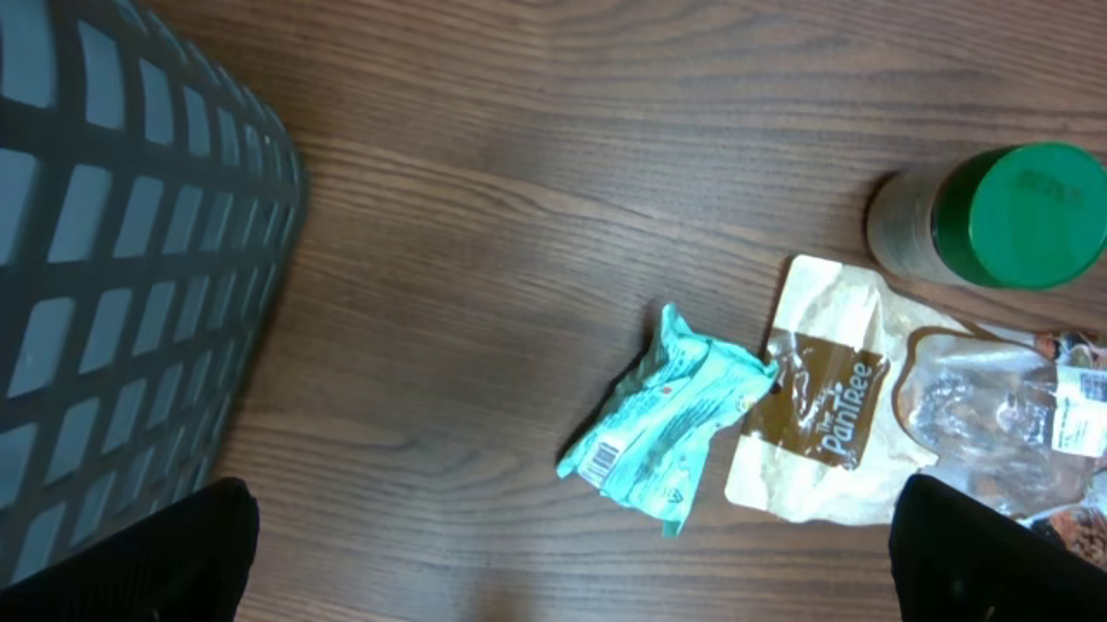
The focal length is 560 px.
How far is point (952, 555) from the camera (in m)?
0.08
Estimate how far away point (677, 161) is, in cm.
32.4
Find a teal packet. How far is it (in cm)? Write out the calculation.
Pixel: (697, 382)
Edges: (616, 502), (717, 341)
Span in pixels = sqrt((717 - 616)**2 + (502 - 341)**2) = 190 px
Real span ~ 11.1 cm
Depth = focal length * real span / span in pixels = 560 * 11.1 / 190 = 32.7 cm
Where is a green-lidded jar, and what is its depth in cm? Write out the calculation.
Pixel: (990, 222)
Edges: (986, 152), (986, 285)
Span in pixels = 285 - 152 = 133 px
Real span ~ 6.1 cm
Depth = focal length * real span / span in pixels = 560 * 6.1 / 133 = 25.7 cm
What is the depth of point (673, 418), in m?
0.32
